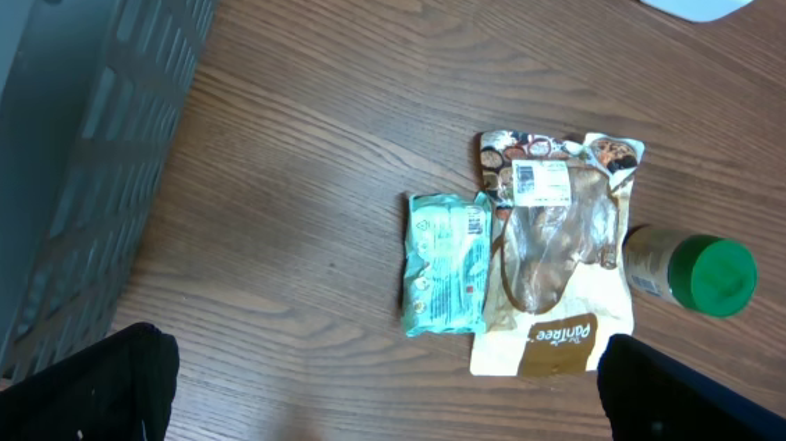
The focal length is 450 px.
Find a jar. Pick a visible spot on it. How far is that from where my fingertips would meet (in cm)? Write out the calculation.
Where the fingertips would meet: at (381, 352), depth ~ 9.5 cm
Jar: at (694, 269), depth ~ 36.2 cm
Ahead = object depth - fingertip depth = 36.2 - 9.5 = 26.7 cm
Right of the fingertips ~ 25.1 cm
Down from the fingertips ~ 2.9 cm
Distance = sqrt(ahead**2 + right**2 + down**2) = sqrt(26.7**2 + 25.1**2 + 2.9**2) = 36.8 cm
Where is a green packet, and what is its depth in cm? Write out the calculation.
Position in the image: (450, 220)
Opposite edges: (443, 333), (450, 195)
Apparent size = sqrt((450 - 443)**2 + (333 - 195)**2) = 138 px
True size ~ 11.5 cm
Distance = focal length * true size / apparent size = 450 * 11.5 / 138 = 37.5 cm
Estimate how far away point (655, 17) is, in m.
0.44
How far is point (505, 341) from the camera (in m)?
0.40
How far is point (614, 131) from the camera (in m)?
0.43
